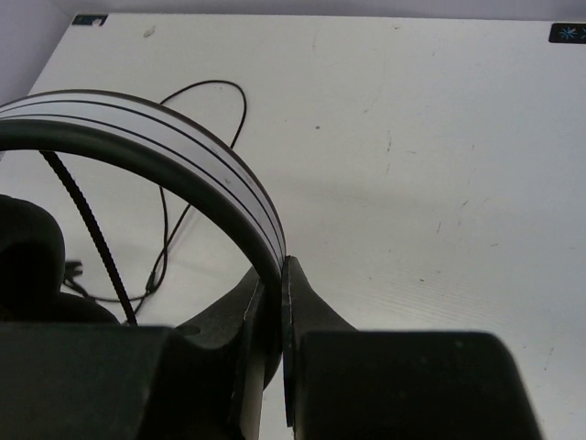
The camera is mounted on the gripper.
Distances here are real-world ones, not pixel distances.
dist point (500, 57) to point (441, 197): 22.9 cm
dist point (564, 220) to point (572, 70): 21.2 cm
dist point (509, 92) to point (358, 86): 20.6 cm
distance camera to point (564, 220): 40.4 cm
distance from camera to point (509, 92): 47.6 cm
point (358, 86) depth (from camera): 54.6 cm
